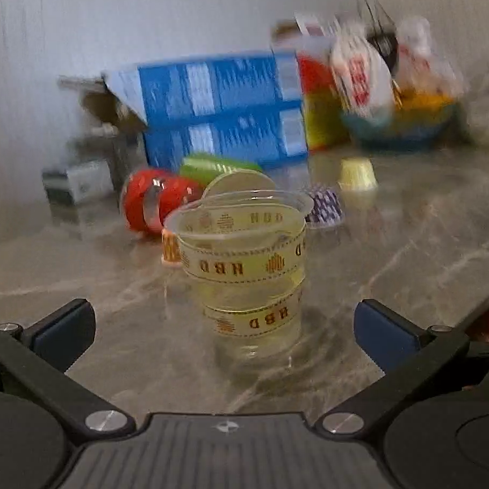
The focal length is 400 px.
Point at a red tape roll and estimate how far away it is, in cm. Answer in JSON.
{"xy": [154, 201], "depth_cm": 39.7}
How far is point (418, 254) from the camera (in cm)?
27.3
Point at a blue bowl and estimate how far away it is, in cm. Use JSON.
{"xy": [401, 128], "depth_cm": 62.4}
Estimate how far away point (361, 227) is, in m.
0.349
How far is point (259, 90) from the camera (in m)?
0.678
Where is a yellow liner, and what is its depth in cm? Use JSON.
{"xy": [357, 174], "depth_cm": 47.2}
